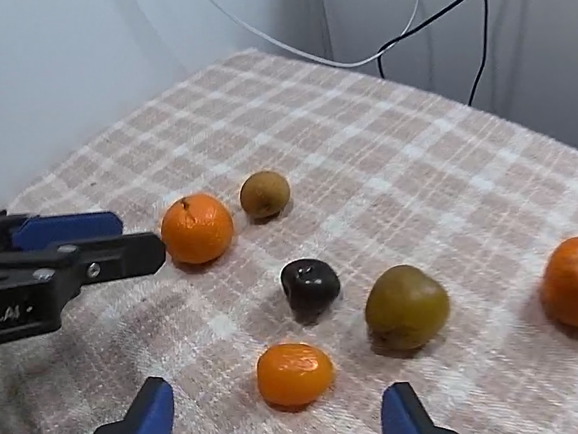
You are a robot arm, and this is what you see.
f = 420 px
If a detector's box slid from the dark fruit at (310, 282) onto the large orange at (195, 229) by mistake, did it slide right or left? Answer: left
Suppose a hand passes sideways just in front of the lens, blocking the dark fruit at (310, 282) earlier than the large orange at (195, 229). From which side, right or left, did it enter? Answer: right
